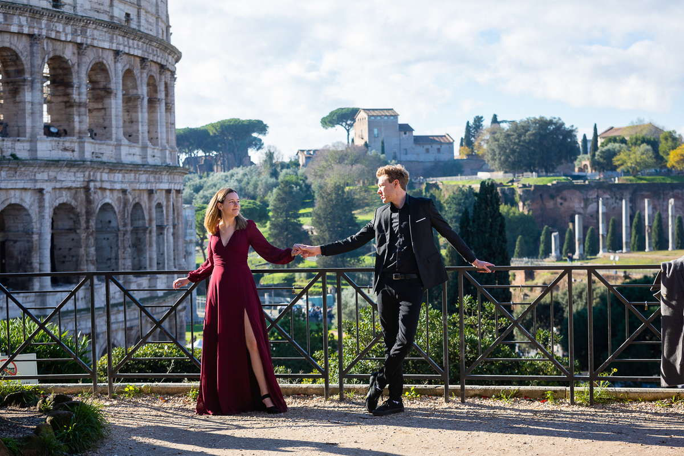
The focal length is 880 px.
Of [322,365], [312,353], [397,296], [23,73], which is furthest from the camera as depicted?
[312,353]

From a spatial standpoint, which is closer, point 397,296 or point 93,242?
point 397,296

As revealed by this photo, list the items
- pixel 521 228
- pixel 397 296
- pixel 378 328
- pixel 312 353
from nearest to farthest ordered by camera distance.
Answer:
pixel 397 296 < pixel 378 328 < pixel 312 353 < pixel 521 228

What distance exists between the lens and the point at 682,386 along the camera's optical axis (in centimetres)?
620

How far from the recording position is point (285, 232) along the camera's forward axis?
7706 cm

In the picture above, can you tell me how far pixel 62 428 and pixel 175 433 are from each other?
0.81m

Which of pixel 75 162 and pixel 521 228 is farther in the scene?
pixel 521 228

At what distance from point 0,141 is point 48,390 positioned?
18233 millimetres

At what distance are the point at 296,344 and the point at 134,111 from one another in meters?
22.4

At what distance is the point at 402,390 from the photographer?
22.3 feet

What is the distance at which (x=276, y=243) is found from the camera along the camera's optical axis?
2985 inches

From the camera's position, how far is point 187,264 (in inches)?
1503

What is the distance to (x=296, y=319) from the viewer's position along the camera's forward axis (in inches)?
1501

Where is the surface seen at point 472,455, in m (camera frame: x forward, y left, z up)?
(5.60, -0.83, -1.44)

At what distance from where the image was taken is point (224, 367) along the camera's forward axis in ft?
21.3

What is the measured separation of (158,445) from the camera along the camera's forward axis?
5.98 meters

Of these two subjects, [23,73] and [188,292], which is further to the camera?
[23,73]

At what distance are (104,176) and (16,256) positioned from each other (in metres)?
3.54

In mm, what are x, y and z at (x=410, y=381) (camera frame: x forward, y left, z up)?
(10828, -840, -1873)

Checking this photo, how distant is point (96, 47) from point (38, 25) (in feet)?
6.74

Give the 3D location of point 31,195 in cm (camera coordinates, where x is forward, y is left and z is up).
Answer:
(2491, 874, 91)

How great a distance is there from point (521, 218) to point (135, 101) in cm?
5471

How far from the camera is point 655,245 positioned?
72812mm
